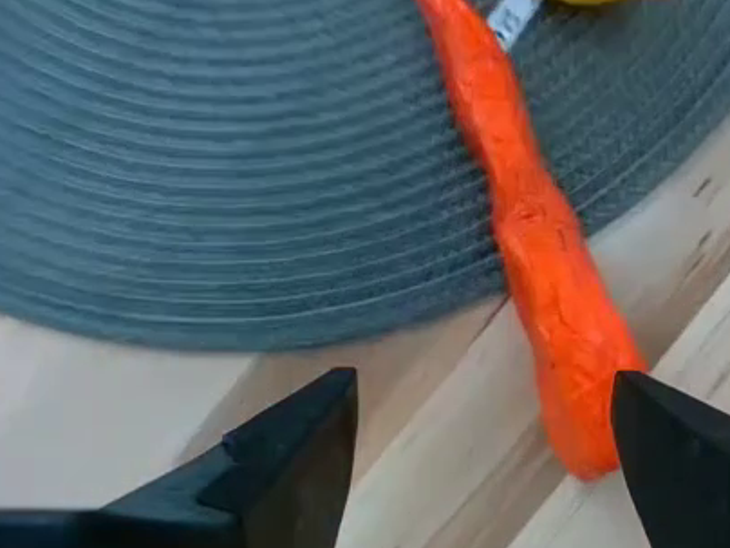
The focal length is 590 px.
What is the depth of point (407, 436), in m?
0.163
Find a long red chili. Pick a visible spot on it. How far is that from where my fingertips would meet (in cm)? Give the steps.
Where the fingertips would meet: at (497, 398), depth ≈ 11.0 cm
Long red chili: at (570, 315), depth ≈ 14.4 cm
Ahead = object depth - fingertip depth = 14.4 - 11.0 = 3.4 cm
Right of the fingertips ≈ 2.1 cm
Down from the fingertips ≈ -1.4 cm
Distance = √(ahead² + right² + down²) = √(3.4² + 2.1² + (-1.4)²) = 4.2 cm
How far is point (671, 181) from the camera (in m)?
0.166
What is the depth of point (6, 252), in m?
0.161
